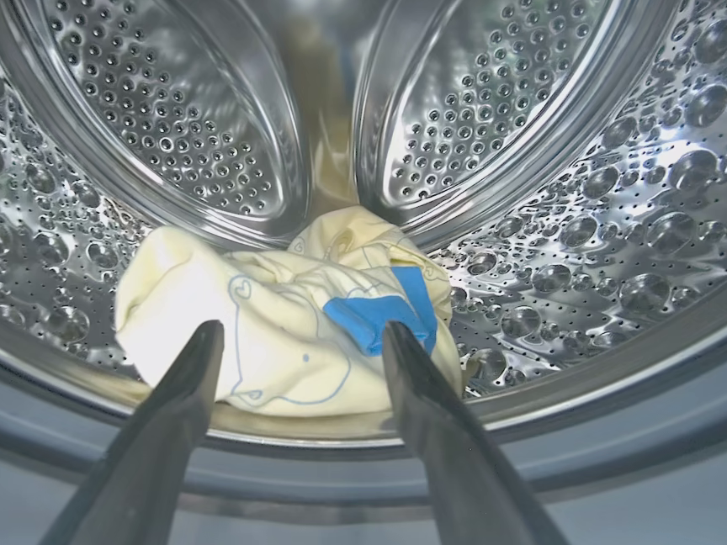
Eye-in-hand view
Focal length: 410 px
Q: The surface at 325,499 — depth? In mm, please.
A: About 158 mm.
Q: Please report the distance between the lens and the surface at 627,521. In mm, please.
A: About 135 mm.
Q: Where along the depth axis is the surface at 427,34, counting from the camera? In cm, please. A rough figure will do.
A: About 34 cm.
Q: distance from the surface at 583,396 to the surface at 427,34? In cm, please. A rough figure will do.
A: About 29 cm.
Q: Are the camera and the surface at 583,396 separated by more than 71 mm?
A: Yes.
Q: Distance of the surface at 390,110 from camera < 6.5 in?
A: No.
